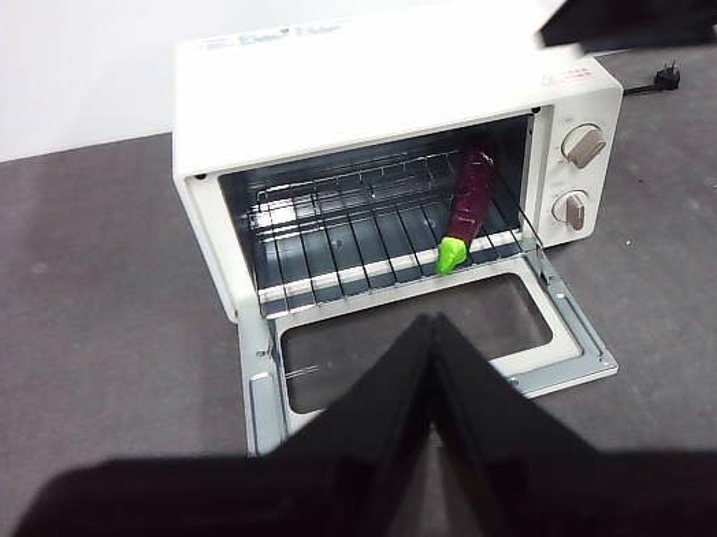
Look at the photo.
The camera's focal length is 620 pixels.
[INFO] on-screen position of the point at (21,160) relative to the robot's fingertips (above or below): above
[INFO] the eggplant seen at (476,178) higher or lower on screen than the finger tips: higher
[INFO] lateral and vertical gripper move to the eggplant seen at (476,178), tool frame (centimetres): 4.0 to the right / 9.6 down
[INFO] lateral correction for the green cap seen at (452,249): right
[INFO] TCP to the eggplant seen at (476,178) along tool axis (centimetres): 42.2
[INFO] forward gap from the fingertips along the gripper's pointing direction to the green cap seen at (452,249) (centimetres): 37.2
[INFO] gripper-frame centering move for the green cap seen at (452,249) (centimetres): 1.7 to the right / 14.3 down
